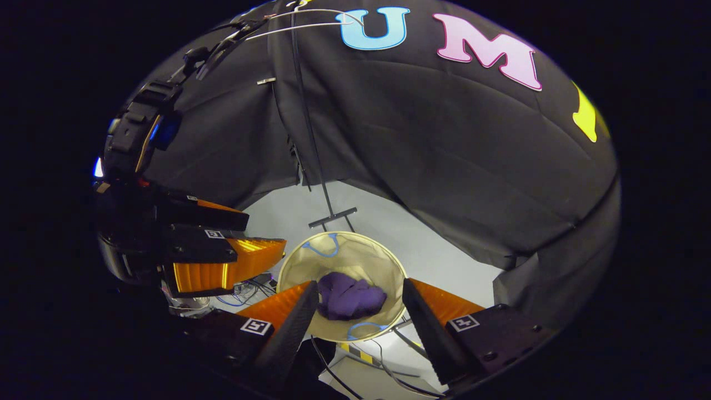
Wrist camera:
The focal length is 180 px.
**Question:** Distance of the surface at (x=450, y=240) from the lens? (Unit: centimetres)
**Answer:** 91.3 cm

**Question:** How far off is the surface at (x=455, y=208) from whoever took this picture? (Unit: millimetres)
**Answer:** 740 mm

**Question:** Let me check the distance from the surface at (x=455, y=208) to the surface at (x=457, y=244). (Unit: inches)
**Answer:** 12.5 in

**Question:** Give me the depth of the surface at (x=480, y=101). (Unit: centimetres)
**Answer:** 34.4 cm

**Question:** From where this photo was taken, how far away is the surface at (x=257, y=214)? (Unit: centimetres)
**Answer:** 121.5 cm

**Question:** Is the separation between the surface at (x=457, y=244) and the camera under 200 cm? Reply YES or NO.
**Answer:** YES

